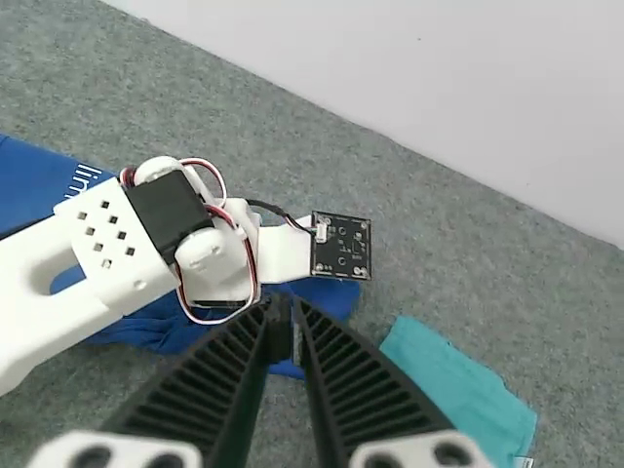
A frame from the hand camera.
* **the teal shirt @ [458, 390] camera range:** 15.4 in
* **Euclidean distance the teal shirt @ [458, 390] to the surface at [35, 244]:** 13.5 in
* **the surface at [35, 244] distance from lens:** 8.0 in
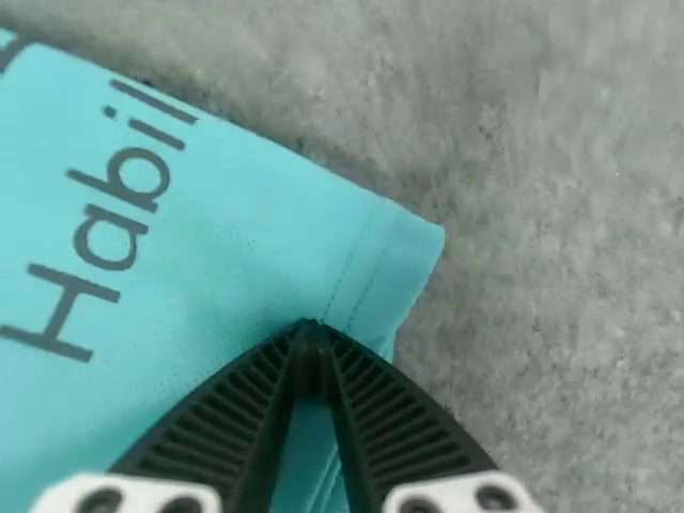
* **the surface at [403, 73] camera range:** 6.0 in
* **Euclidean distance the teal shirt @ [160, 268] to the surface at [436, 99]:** 3.9 in
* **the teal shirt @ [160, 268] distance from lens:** 4.7 in
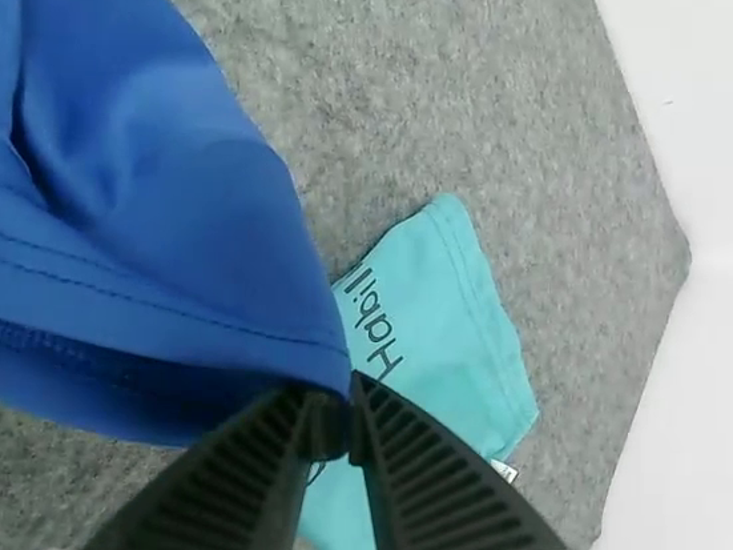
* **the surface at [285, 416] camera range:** 4.7 in
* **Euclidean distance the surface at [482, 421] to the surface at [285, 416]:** 9.4 in
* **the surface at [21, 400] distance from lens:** 6.3 in
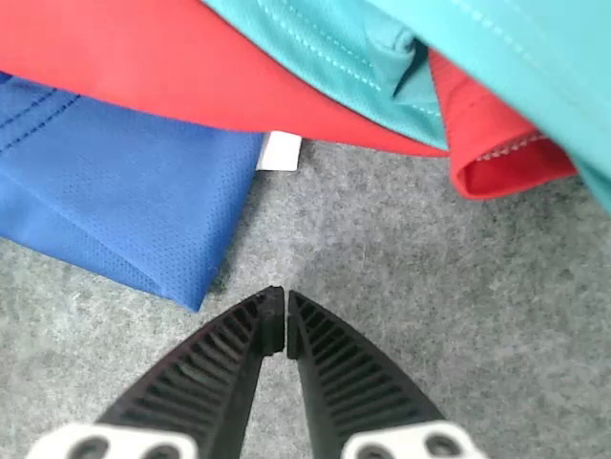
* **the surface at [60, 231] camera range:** 5.4 in
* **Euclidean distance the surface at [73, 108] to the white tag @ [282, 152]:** 2.9 in
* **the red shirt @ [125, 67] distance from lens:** 4.7 in
